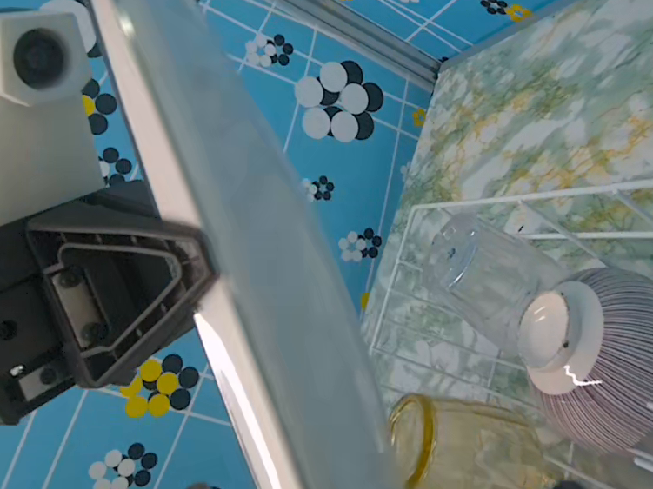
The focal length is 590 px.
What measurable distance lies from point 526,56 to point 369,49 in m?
0.331

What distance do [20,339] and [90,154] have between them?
0.075 metres

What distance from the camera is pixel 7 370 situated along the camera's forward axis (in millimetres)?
238

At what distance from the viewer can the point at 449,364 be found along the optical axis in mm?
617

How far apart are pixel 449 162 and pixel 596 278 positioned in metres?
0.408

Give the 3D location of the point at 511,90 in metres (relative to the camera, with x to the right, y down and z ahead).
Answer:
(0.225, -0.174, 0.665)

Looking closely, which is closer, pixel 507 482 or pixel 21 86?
pixel 21 86

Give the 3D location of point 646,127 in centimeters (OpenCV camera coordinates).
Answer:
(26.4, -9.1, 44.9)

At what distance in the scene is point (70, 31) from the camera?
237 mm

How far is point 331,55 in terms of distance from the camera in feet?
3.041

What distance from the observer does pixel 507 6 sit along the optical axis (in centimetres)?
73.4

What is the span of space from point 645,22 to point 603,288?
274mm

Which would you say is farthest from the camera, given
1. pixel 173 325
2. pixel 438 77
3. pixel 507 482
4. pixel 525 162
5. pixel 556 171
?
pixel 438 77

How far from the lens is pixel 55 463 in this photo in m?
0.830

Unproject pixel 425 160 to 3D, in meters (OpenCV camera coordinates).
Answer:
(0.151, -0.119, 0.836)

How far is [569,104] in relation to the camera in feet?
1.818

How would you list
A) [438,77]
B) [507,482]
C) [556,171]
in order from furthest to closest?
[438,77] → [556,171] → [507,482]

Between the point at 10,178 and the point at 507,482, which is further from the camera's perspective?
the point at 507,482

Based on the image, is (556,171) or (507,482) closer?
(507,482)

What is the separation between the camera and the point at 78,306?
0.236m

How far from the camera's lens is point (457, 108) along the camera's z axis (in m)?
0.790

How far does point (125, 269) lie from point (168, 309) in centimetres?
3.4

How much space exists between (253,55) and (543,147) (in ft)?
1.609
